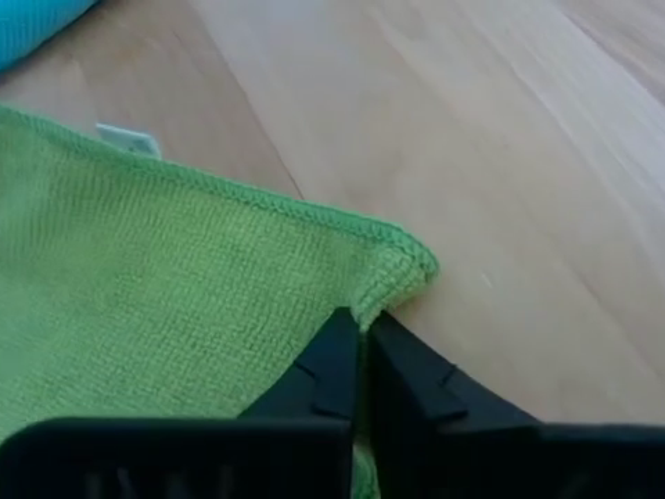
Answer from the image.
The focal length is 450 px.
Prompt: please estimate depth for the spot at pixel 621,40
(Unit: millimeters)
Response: 114 mm

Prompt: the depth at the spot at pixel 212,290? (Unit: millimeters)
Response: 108 mm

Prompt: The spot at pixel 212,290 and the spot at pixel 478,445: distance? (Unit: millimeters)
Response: 78 mm

